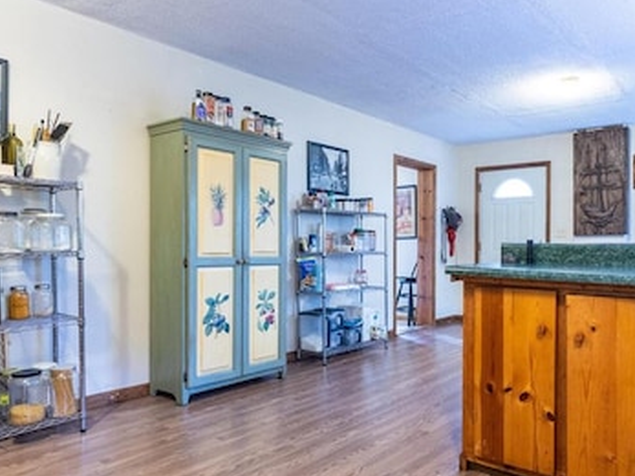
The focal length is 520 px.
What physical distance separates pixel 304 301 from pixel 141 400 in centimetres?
169

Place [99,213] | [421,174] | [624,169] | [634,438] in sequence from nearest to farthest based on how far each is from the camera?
[634,438] → [99,213] → [624,169] → [421,174]

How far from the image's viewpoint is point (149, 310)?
390 cm

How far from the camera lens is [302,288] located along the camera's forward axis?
4.80 m

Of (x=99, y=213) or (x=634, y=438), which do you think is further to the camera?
(x=99, y=213)

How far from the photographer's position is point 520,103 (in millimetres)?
4973

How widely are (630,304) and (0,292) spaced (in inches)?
125

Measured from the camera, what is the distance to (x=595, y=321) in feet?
6.31

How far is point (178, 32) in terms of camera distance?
3739 mm

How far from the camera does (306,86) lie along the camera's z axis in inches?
189

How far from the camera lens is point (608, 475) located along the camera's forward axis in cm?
187

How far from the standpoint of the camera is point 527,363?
7.02 ft

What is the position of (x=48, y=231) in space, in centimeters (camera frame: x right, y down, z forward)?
(-144, -3, 315)

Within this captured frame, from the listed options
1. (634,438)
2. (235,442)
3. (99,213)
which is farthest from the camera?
(99,213)

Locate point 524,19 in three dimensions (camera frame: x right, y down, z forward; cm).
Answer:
(130, -137, 314)

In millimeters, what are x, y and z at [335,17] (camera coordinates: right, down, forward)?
(136, -1365, 3304)

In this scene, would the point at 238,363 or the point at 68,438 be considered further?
the point at 238,363

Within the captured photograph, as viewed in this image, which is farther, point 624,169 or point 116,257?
point 624,169

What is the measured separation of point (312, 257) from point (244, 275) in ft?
3.21

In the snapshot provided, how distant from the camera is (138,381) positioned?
385 cm

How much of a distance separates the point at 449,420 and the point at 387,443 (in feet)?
1.77

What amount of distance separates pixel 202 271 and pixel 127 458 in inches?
52.5

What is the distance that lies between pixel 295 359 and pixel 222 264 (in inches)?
56.2
